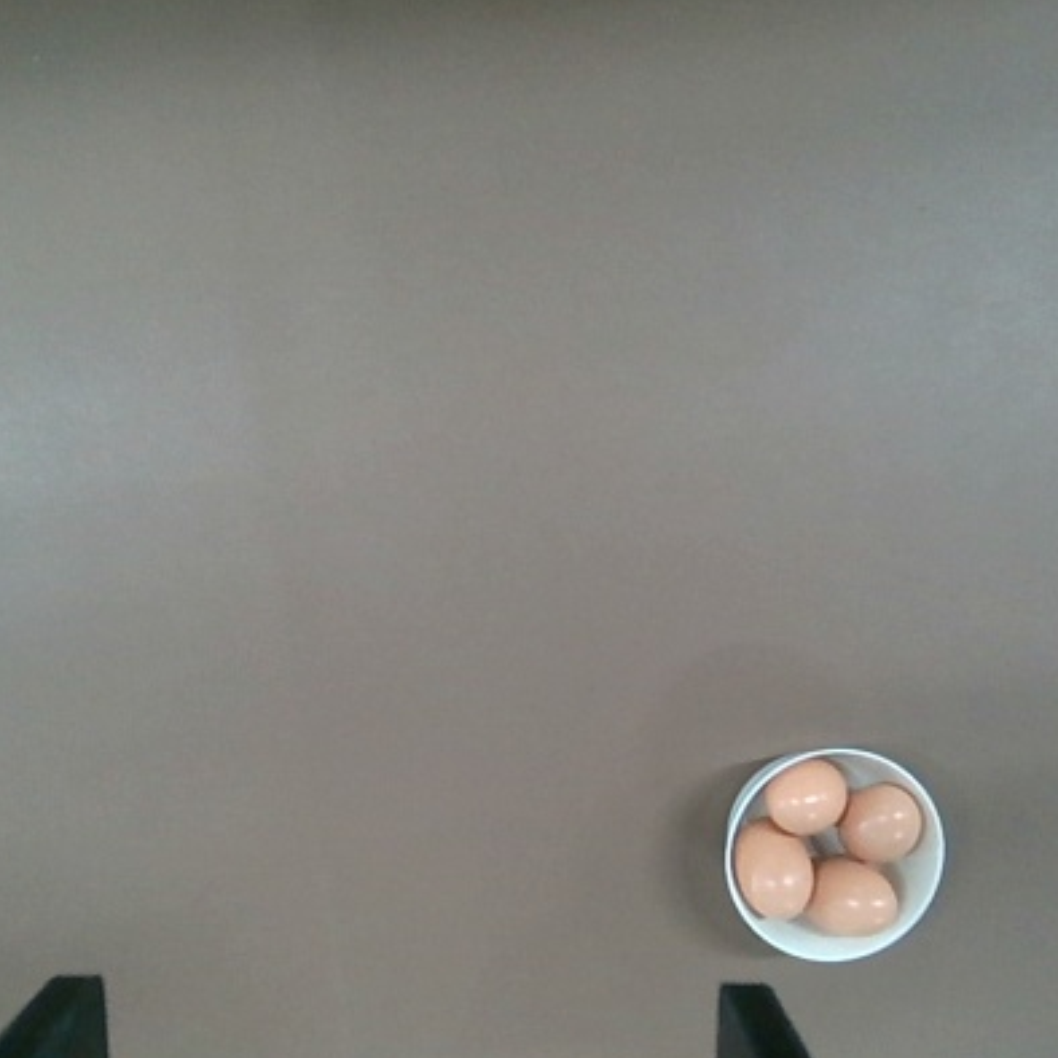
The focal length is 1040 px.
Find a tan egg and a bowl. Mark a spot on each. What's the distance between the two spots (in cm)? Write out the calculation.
Tan egg: at (772, 863), depth ≈ 55.8 cm
Bowl: at (917, 876), depth ≈ 57.1 cm
Offset in the image plane ≈ 8.5 cm
Depth offset = 57.1 − 55.8 = 1.3 cm
Distance = √(offset in the image plane² + depth offset²) = √(8.5² + 1.3²) = 8.6 cm
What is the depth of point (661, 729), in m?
0.596
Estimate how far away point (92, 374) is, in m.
0.574
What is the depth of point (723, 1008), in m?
0.142
